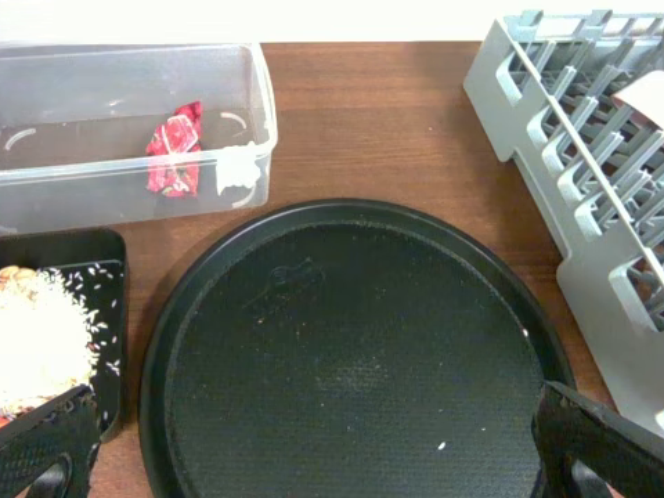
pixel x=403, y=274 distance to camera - 44.7 centimeters
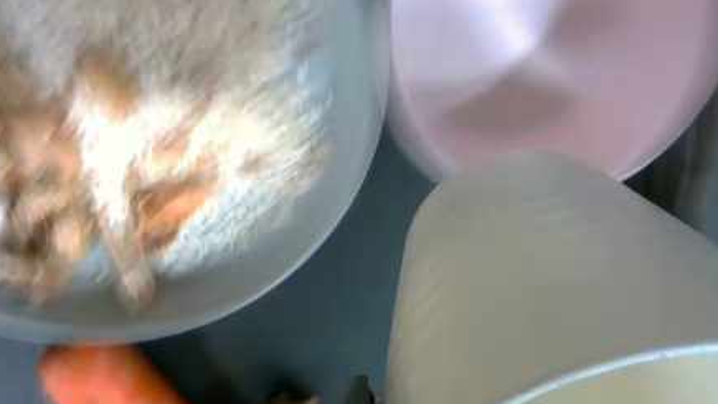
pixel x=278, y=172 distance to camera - 20.9 centimeters
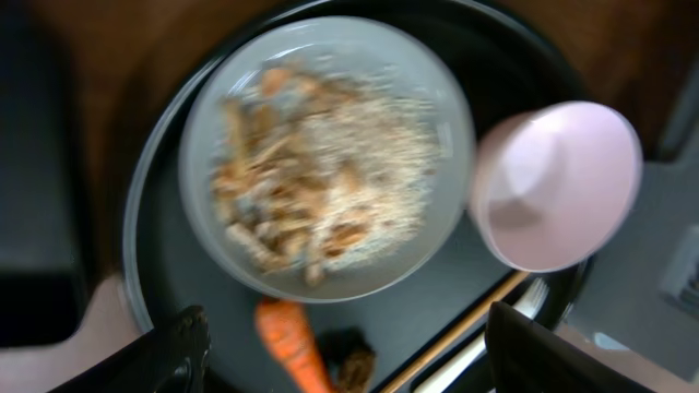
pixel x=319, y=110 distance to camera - 21.8 centimeters
